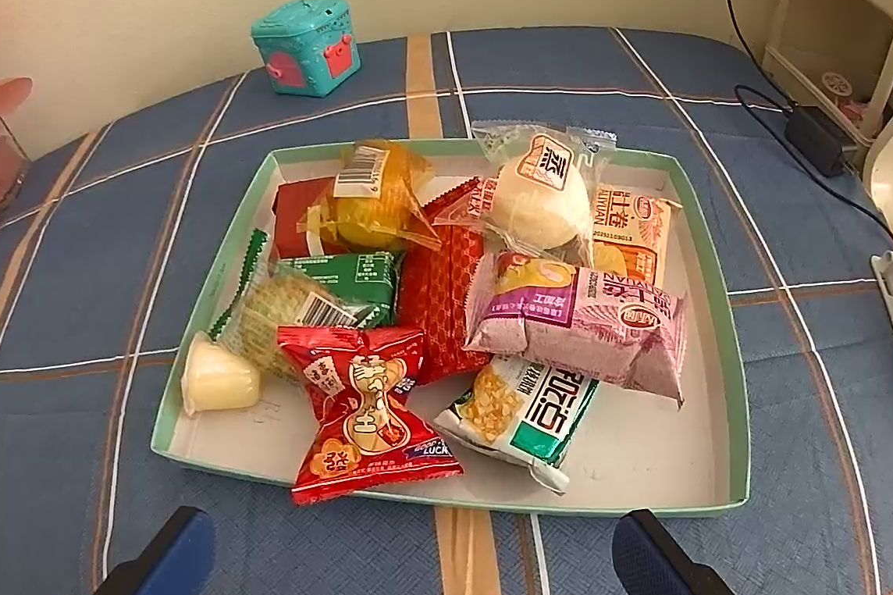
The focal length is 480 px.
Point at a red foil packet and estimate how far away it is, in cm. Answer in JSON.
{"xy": [355, 374], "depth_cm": 19.6}
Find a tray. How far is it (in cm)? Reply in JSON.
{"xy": [637, 452], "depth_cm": 21.2}
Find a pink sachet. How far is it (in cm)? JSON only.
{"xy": [603, 325], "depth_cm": 17.8}
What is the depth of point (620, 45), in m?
0.395
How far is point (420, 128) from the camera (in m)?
0.341
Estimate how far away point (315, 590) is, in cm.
20.3
